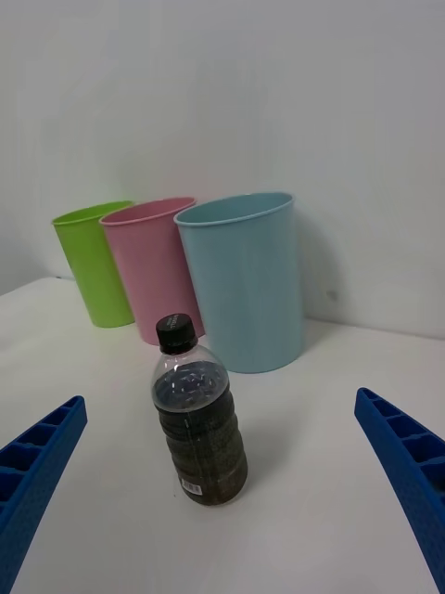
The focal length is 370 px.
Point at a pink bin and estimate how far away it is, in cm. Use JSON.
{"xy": [147, 251], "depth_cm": 56.7}
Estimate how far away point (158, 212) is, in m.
0.69
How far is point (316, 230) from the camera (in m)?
0.55
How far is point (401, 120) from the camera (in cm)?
43.1
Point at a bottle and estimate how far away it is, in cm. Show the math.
Location: (192, 396)
Edge pixels: (160, 417), (233, 401)
Size in pixels = √((233 - 160)² + (417 - 401)²) = 75 px
Real size ≈ 6.5 cm
Depth = focal length · real size / size in pixels = 370 · 6.5 / 75 = 32.1 cm
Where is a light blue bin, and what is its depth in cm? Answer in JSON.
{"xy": [245, 271], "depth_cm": 45.5}
